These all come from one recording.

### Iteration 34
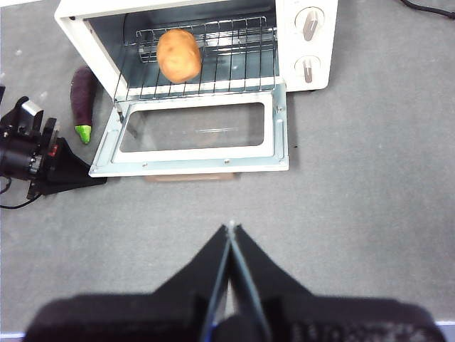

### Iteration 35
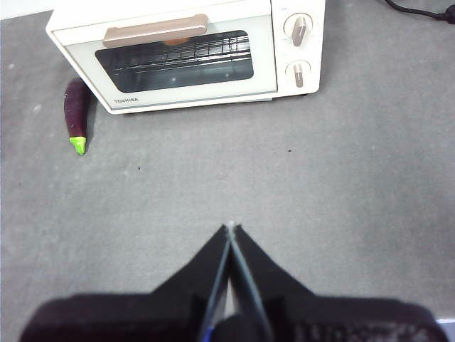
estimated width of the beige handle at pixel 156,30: 2.3 cm
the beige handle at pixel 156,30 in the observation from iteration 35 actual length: 12.9 cm
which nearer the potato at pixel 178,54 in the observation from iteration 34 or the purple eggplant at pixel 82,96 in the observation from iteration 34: the potato
